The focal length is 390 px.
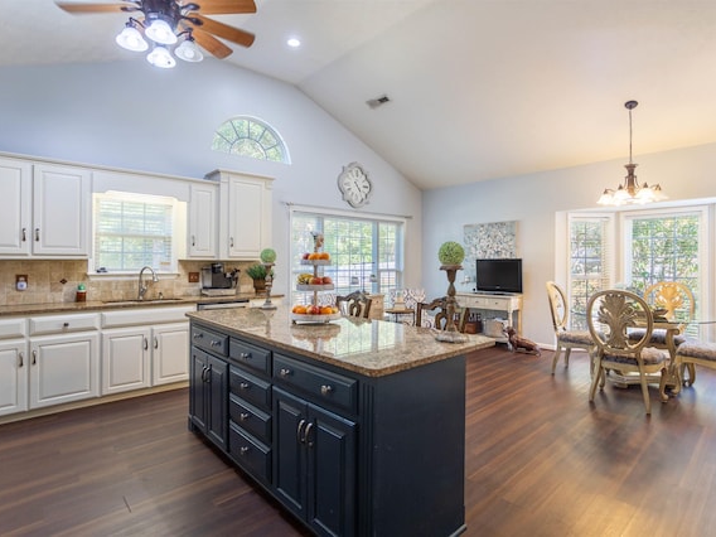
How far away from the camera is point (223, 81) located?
16.6ft

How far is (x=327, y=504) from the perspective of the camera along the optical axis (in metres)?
1.75

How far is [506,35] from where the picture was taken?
3842 mm

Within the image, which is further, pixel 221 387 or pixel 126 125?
pixel 126 125

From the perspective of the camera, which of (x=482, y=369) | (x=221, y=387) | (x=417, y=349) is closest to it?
(x=417, y=349)

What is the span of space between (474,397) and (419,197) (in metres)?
4.62

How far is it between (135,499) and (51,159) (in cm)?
309

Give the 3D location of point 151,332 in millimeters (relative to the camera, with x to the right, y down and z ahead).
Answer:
(-2029, 629, 3941)

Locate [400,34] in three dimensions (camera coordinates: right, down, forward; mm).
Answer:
(476, -2595, 4299)

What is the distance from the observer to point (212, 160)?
16.3ft

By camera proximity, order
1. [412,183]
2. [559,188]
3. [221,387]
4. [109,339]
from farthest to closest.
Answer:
[412,183]
[559,188]
[109,339]
[221,387]

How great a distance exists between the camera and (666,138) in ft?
14.7

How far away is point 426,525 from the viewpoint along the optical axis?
174 cm

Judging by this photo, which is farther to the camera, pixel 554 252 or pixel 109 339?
pixel 554 252

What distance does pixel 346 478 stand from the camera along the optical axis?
5.39ft

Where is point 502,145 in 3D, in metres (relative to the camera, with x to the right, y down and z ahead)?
(2.10, -1.78, 5.56)

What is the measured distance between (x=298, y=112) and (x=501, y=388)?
4.64 m

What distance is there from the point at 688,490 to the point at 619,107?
3869mm

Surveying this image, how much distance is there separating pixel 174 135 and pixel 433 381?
14.3 feet

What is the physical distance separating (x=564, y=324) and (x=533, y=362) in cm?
64

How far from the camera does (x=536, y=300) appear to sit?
5969 mm

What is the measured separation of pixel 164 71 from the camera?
15.2 feet
